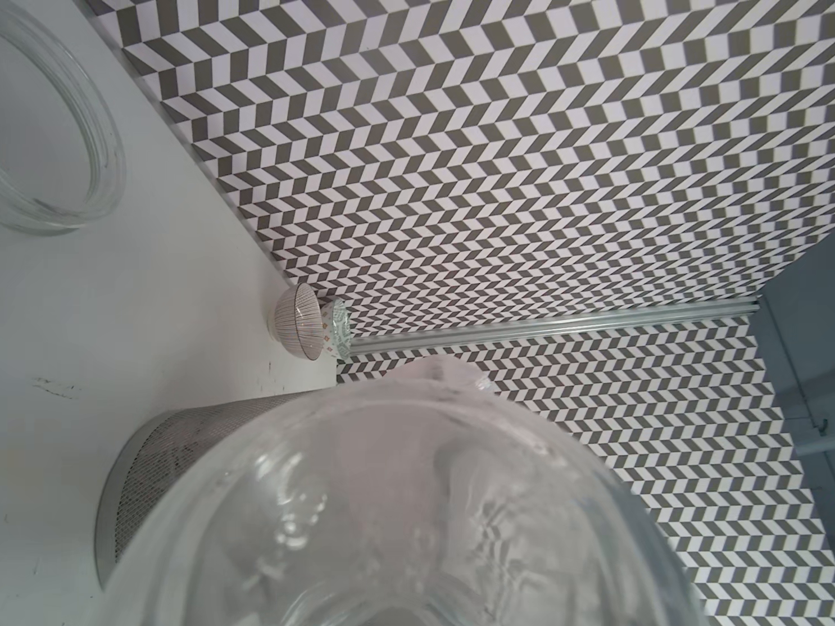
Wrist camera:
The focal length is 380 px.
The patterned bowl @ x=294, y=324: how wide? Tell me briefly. 3.3 in, roughly.
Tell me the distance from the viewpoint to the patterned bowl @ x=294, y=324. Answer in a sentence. The camera is 22.5 in from the patterned bowl @ x=294, y=324.
